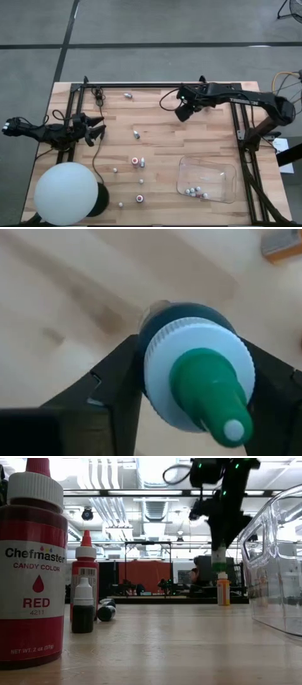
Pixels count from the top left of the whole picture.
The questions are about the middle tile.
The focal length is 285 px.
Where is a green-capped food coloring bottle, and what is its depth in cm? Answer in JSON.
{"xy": [196, 374], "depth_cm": 6.9}
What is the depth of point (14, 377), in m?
0.246
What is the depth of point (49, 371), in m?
0.248
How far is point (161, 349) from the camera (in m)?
0.077
